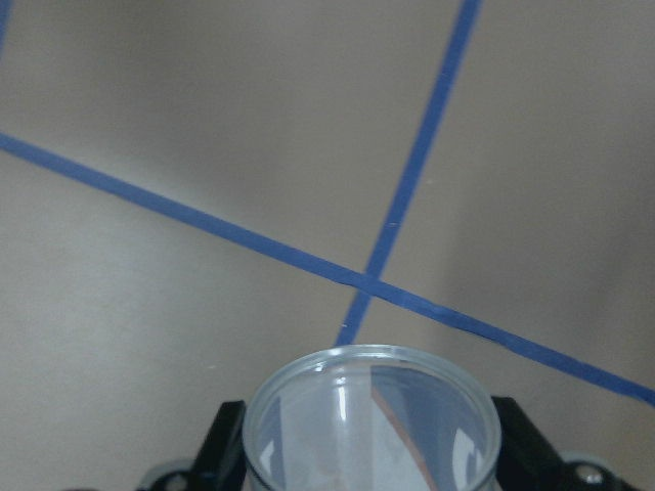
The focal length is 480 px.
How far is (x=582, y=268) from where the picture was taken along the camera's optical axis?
0.272 meters

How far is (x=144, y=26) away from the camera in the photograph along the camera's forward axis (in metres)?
0.262

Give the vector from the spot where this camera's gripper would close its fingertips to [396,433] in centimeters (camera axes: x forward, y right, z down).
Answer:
(1.5, 1.3, 1.1)

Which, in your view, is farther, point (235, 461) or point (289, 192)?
point (289, 192)

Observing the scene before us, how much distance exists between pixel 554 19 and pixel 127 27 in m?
0.233

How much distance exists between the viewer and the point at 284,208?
0.892ft

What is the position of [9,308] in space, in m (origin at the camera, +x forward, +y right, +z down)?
(0.283, -0.191, 0.037)

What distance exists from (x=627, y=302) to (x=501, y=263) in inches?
3.02

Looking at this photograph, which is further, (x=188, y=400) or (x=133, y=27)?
(x=188, y=400)

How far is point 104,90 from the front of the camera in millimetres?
266

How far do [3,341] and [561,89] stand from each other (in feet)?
1.166

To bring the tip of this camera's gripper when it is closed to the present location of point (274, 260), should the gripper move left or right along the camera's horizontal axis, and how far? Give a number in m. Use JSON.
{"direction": "left", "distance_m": 0.043}

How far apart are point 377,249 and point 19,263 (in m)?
0.210

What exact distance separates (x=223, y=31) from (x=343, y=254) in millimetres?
140

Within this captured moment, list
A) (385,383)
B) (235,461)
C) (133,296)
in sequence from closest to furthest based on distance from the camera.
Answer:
(235,461), (385,383), (133,296)

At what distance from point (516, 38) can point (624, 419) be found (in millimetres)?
230

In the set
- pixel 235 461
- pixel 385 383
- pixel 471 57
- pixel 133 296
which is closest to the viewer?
pixel 235 461

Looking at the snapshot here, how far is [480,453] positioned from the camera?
0.524ft

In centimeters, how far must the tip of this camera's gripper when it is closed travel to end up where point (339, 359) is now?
2.3

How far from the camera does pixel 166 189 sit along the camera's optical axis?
27.2cm

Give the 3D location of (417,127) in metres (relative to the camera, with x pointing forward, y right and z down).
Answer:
(0.265, 0.049, -0.067)

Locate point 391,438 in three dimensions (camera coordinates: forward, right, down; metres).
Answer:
(0.175, 0.023, 0.070)

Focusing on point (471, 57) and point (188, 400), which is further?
point (188, 400)

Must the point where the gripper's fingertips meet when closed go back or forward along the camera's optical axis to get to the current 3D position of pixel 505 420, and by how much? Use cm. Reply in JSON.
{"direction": "back", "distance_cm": 2.5}

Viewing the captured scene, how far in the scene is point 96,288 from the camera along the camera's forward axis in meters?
0.280

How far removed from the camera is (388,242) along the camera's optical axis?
0.895 ft

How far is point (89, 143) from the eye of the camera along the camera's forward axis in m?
0.270
